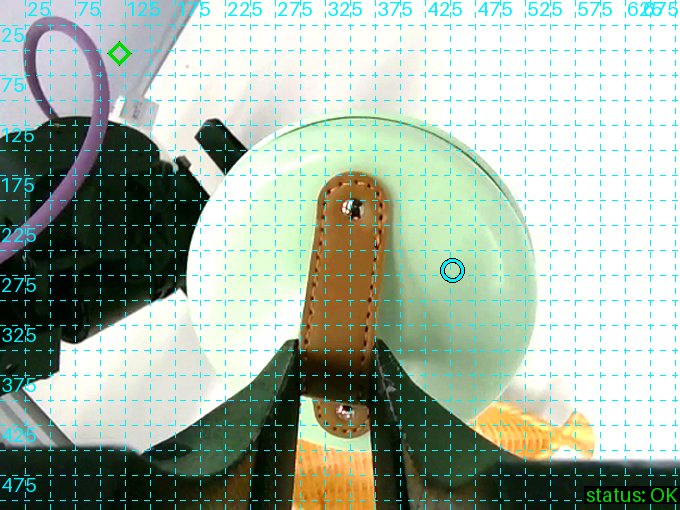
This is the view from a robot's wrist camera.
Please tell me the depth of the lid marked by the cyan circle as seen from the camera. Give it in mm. About 147 millimetres
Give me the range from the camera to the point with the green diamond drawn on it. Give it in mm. About 611 millimetres
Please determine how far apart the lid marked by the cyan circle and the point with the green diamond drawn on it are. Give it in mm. About 598 millimetres
